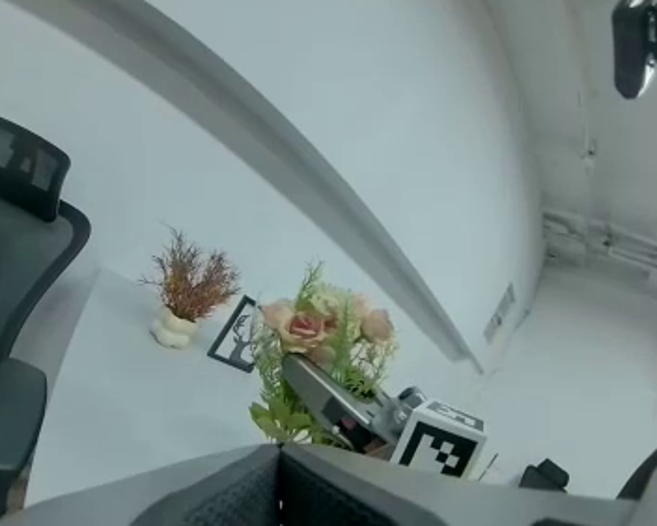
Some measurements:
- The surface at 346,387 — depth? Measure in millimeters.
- 247 millimeters
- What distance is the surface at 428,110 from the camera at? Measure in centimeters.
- 126.2 centimeters
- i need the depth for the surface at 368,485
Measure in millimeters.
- 68 millimeters
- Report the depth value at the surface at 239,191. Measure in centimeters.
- 98.4 centimeters
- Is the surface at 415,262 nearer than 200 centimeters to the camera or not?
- Yes
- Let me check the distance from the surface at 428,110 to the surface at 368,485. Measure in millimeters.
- 1495 millimeters
